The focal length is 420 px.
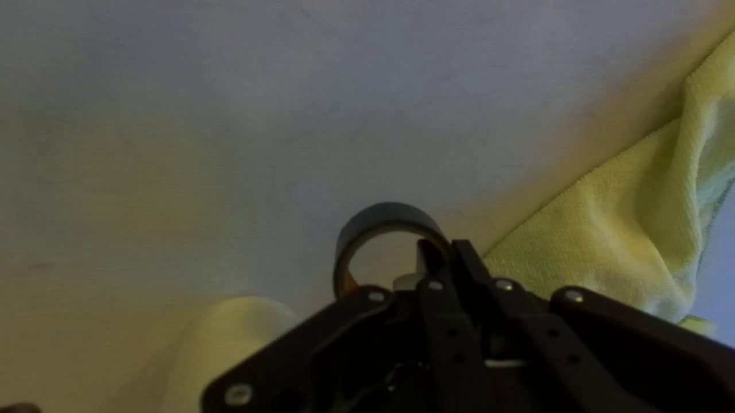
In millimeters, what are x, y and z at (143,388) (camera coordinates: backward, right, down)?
(-207, -111, 88)

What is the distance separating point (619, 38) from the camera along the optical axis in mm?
213

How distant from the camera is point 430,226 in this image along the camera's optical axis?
16.0cm

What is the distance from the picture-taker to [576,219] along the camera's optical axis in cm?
22.6

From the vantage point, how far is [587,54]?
21.1 cm

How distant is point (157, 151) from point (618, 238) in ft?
0.752

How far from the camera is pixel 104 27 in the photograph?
0.140m

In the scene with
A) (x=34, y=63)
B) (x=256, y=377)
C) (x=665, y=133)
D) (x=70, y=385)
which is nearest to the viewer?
(x=256, y=377)

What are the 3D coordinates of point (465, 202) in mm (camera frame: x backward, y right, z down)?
(-224, 51, -4)

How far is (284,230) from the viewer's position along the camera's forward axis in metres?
0.195

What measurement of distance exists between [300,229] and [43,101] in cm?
10.6

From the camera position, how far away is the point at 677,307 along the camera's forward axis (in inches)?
9.20

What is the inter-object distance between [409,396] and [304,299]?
136mm

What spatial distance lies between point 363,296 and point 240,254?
0.310 ft

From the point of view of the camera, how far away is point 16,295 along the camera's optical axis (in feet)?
0.553

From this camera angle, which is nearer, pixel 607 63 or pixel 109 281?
pixel 109 281

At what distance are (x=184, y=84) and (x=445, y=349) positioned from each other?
0.131 meters

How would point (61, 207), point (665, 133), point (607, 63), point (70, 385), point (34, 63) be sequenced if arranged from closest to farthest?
point (34, 63) < point (61, 207) < point (70, 385) < point (607, 63) < point (665, 133)

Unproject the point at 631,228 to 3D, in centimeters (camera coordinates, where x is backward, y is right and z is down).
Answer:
(-24.0, 14.9, 1.1)

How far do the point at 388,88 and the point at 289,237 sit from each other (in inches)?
3.22

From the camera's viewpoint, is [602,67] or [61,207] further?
[602,67]

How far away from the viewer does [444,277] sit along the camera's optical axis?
0.134m

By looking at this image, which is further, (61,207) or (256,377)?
(61,207)
